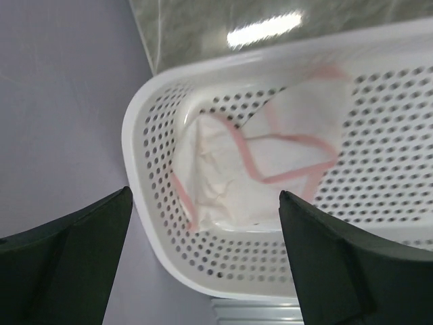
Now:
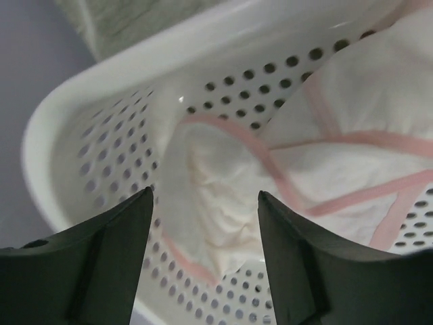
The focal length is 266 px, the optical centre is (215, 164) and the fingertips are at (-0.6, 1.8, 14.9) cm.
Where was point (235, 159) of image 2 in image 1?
[223, 140]
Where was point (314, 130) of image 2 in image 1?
[268, 130]
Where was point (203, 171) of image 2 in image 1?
[202, 145]
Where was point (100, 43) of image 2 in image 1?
[160, 66]
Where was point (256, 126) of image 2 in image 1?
[237, 126]
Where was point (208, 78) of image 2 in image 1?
[216, 94]
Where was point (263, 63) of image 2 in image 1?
[246, 91]
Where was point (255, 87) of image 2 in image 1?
[240, 104]
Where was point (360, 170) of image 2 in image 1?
[291, 158]
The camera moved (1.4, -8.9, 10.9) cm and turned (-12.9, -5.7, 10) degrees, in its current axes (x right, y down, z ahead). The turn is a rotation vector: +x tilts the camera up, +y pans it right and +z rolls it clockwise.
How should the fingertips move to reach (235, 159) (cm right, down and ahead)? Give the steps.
In image 1: (223, 140)
Lens distortion: small
Corrected for the turn = (223, 140) rotated by (12.9, 5.7, -10) degrees = (241, 74)
Disparity in y = 74 - 159 = -85 px
Pixels from centre = 74 - 164 = -90 px
Depth = (focal length * move down - pixels from centre * move ahead) / disparity = (266 * (-8.9) - (-90) * 10.9) / (-85) = (-2367.4 - (-981)) / (-85) = -1386.4 / (-85) = 16.3 cm
Right of the camera = (x - centre x) * depth / focal length = (235 - 215) * 16.3 / 266 = 1.2 cm
Down from the camera = (y - centre y) * depth / focal length = (159 - 164) * 16.3 / 266 = -0.3 cm
From the fingertips = (right, down, depth) - fingertips = (1.2, -0.3, 16.3) - (-0.6, 1.8, 14.9) = (1.8, -2.1, 1.4) cm
Would the fingertips close on that exact spot? no
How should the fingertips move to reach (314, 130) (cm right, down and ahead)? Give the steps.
In image 1: (268, 130)
Lens distortion: small
Corrected for the turn = (268, 130) rotated by (12.9, 5.7, -10) degrees = (287, 53)
Disparity in y = 53 - 130 = -77 px
Pixels from centre = 53 - 164 = -111 px
Depth = (focal length * move down - pixels from centre * move ahead) / disparity = (266 * (-8.9) - (-111) * 10.9) / (-77) = (-2367.4 - (-1209.9)) / (-77) = -1157.5 / (-77) = 15.0 cm
Right of the camera = (x - centre x) * depth / focal length = (314 - 215) * 15.0 / 266 = 5.6 cm
Down from the camera = (y - centre y) * depth / focal length = (130 - 164) * 15.0 / 266 = -1.9 cm
From the fingertips = (right, down, depth) - fingertips = (5.6, -1.9, 15.0) - (-0.6, 1.8, 14.9) = (6.2, -3.7, 0.1) cm
Would the fingertips close on that exact spot? no
